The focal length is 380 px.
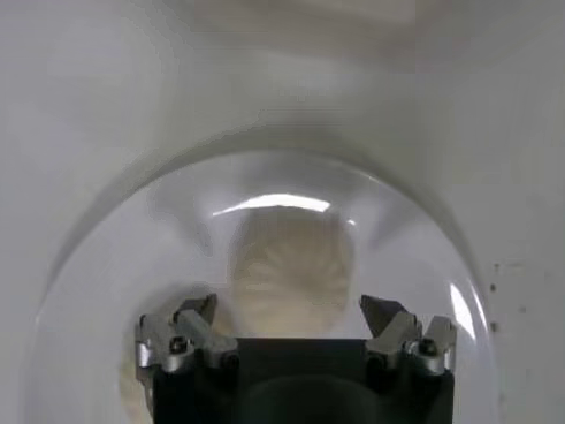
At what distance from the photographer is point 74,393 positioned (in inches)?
9.47

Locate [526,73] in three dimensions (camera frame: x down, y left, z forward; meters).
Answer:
(-0.104, -0.184, 0.287)

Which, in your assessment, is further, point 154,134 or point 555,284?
point 555,284

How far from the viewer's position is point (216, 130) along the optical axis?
0.259 m

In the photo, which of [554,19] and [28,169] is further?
[554,19]

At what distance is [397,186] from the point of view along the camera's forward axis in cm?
27.2

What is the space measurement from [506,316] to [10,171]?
0.365 meters

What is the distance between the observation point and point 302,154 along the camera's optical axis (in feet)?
0.791

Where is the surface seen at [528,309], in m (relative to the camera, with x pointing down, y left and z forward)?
(0.073, -0.184, 0.284)

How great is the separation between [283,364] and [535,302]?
0.234 metres

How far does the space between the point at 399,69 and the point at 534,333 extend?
220 millimetres

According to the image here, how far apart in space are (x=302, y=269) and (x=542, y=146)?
205 mm

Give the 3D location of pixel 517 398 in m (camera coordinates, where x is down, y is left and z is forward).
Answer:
(0.138, -0.174, 0.282)

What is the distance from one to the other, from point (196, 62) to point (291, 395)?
0.220m

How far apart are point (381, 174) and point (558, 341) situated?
0.610ft

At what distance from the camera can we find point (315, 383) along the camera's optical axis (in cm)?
13.5

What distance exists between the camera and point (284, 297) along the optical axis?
0.853 feet

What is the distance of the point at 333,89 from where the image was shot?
26.8 centimetres

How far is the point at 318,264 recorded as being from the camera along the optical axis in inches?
10.29

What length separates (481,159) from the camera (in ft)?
0.924

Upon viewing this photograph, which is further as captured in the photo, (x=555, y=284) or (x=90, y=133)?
(x=555, y=284)
